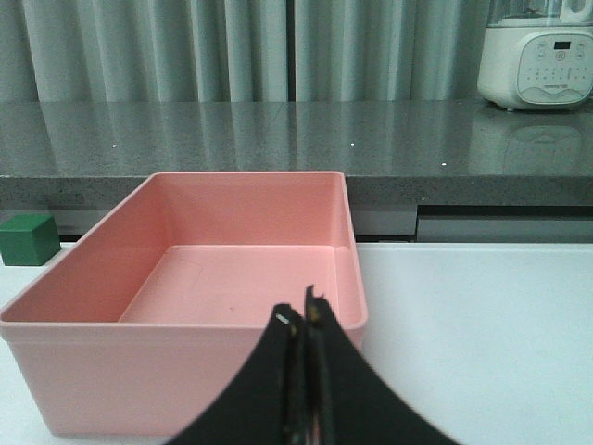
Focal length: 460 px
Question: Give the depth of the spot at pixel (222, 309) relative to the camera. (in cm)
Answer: Its depth is about 47.2 cm.

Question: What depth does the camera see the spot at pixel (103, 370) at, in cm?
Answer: I'd say 30.3 cm.

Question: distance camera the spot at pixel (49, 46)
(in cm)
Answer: 113.9 cm from the camera.

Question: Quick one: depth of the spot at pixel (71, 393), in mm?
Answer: That's 313 mm.

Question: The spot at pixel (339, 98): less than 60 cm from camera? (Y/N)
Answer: N

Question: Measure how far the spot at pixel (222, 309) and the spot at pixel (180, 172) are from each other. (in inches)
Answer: I'd say 7.5 in.

